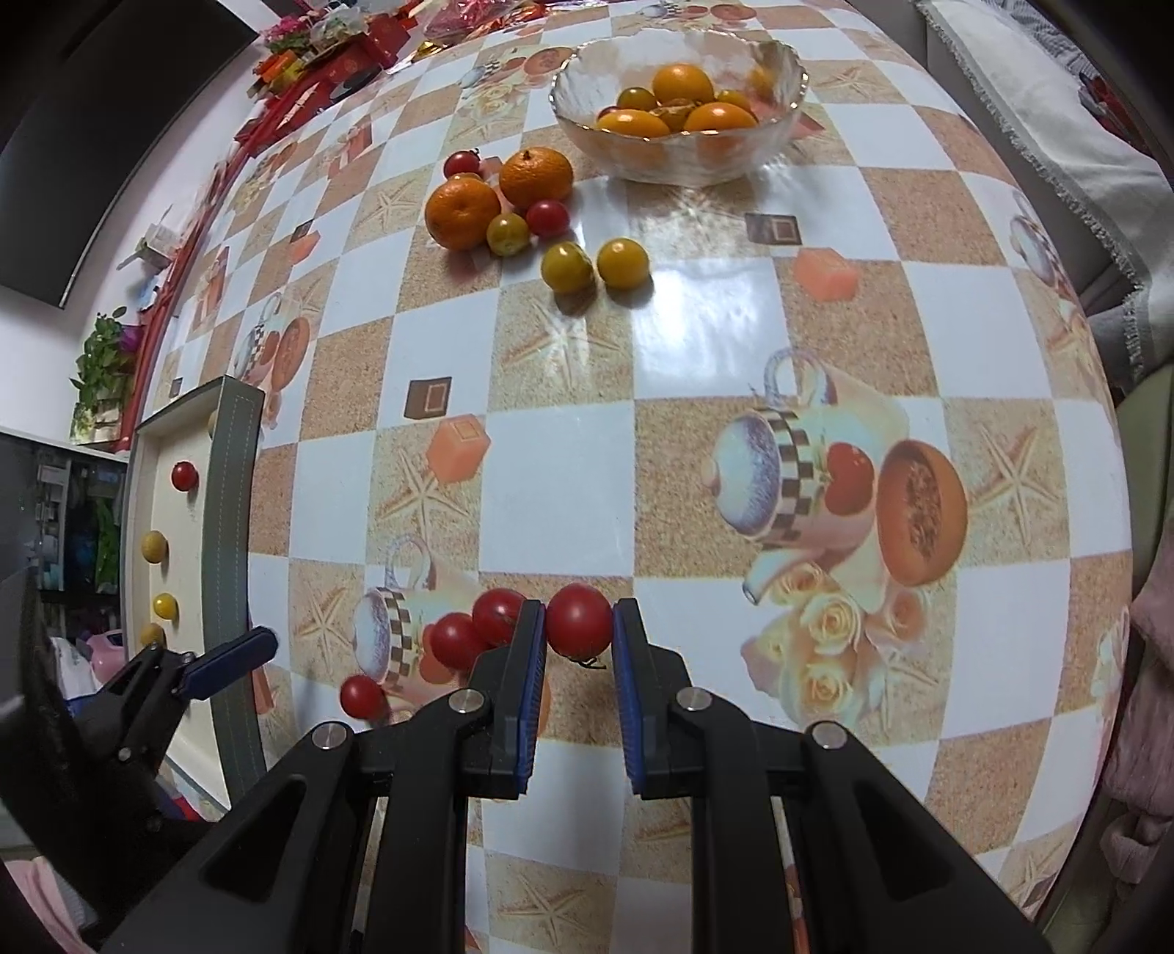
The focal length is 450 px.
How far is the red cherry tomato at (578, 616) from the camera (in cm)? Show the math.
Physical size ≈ 2.1 cm
Edge pixels: (578, 583), (578, 661)
Size in the image = 661 − 583 = 78 px
Depth = focal length × physical size / size in the image = 450 × 2.1 / 78 = 12.1 cm
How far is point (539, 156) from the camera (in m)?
0.170
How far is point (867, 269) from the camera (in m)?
0.144
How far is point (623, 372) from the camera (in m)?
0.171
